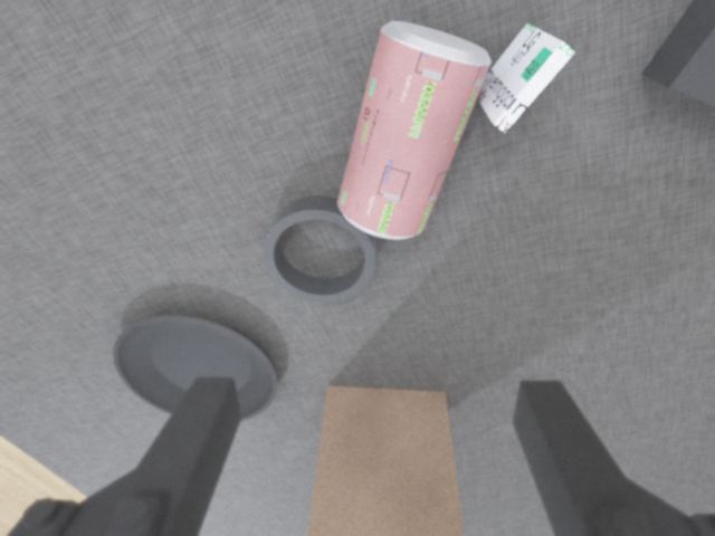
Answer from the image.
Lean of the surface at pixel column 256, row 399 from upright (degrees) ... 59
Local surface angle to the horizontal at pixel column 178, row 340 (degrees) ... 0
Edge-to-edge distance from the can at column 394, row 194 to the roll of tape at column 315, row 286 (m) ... 0.012
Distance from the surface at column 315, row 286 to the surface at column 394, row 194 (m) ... 0.145
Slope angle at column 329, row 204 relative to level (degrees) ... 90
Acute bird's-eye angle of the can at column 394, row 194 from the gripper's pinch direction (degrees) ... 74
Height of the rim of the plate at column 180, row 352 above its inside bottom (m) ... 0.016
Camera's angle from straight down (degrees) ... 36
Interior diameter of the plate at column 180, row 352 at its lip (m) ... 0.163
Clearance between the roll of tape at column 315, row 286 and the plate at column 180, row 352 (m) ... 0.080
